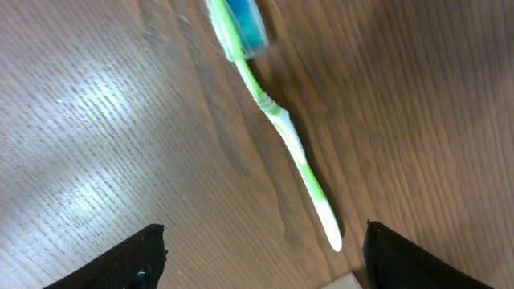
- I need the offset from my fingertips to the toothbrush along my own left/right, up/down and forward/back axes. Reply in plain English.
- Roughly 1.1 centimetres to the left, 5.6 centimetres up and 7.4 centimetres forward.
